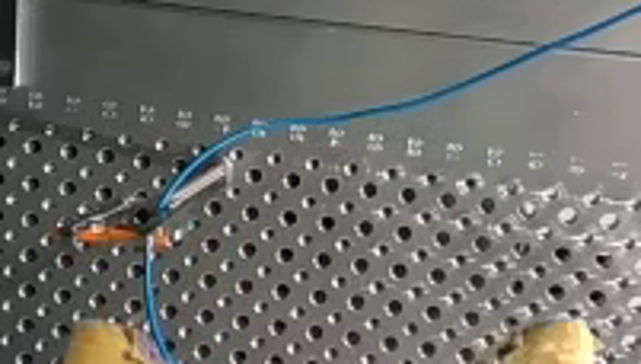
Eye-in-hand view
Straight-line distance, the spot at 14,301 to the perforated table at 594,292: 12.2 in.
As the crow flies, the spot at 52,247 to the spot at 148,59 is 4.6 in.
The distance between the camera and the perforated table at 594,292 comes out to 19.1 in.
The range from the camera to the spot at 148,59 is 19.4 in.
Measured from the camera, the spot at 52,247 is 20.4 in away.
